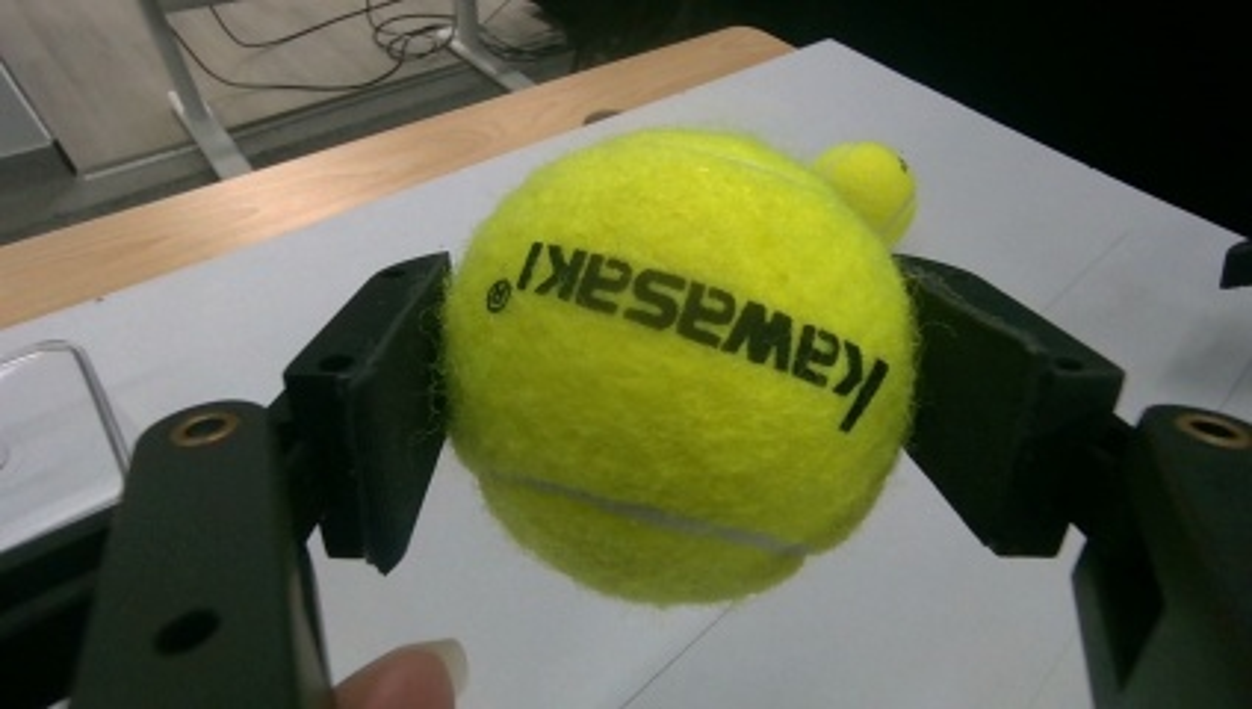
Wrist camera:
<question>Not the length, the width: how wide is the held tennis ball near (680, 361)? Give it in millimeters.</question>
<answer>Close to 66 mm.</answer>
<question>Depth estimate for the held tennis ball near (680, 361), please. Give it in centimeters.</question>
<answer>The held tennis ball near (680, 361) sits about 7.7 cm away.</answer>
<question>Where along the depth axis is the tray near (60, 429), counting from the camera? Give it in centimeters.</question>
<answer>It's about 25.9 cm away.</answer>
